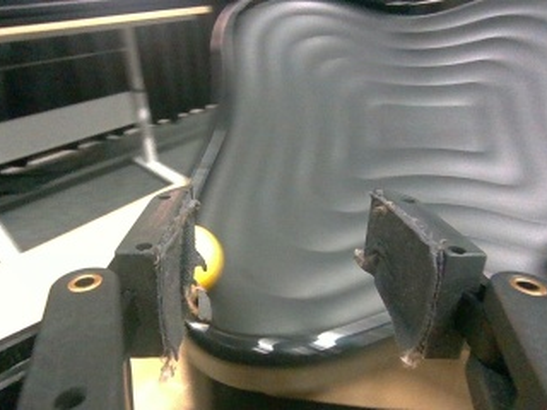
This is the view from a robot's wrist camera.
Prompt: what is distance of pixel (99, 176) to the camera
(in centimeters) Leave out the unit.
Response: 177.6

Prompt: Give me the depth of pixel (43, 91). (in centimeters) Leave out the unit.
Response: 161.1

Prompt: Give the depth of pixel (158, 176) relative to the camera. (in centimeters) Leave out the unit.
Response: 178.2

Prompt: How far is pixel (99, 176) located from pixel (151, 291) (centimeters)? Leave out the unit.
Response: 190.5

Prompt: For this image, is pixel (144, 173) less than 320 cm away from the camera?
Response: Yes.

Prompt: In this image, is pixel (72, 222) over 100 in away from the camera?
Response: No.

